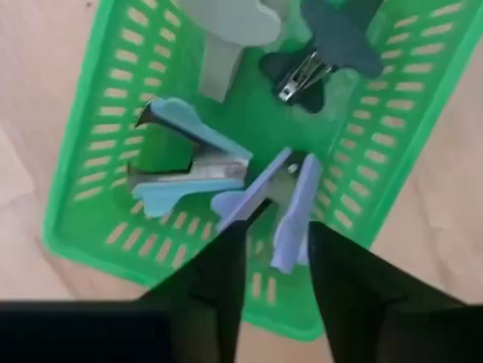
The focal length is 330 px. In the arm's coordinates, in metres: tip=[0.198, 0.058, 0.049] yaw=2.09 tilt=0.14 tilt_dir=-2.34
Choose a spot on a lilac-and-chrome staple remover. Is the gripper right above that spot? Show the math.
Lilac-and-chrome staple remover: at (286, 183)
Going straight down, the gripper lands at: (277, 202)
Offset right in the image ≈ 0.004 m
Offset up in the image ≈ 0.009 m
Image right, in the arm's axes = (cos(yaw), sin(yaw)) = (cos(2.09), sin(2.09)) = (-0.496, 0.868)
Image up, in the arm's axes = (-sin(yaw), cos(yaw)) = (-0.868, -0.496)
Move = offset right * image right + offset up * image up = 0.004 * (-0.496, 0.868) + 0.009 * (-0.868, -0.496) = (-0.010, -0.001) m
New position = tip + move = (0.198, 0.058) + (-0.010, -0.001) = (0.188, 0.057) m
Length of the move = sqrt((-0.010)^2 + (-0.001)^2) = 0.010 m
Lined up (within 0.02 m)? 0.010 < 0.02, so yes
